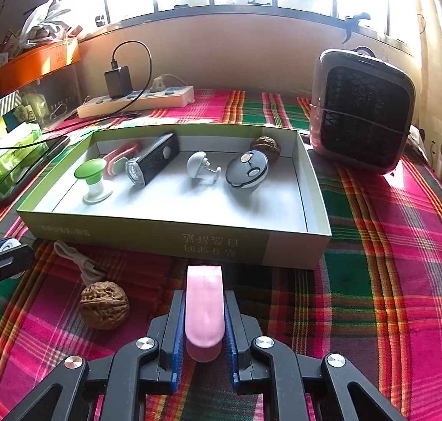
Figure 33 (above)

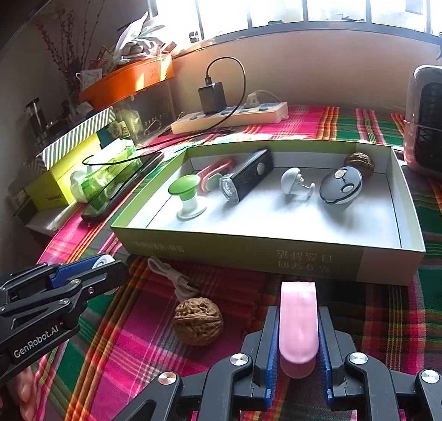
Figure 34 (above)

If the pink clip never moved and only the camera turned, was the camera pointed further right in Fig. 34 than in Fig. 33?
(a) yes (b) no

b

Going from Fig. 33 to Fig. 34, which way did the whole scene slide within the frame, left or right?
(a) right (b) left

a

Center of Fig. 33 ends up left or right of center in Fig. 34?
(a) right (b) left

a

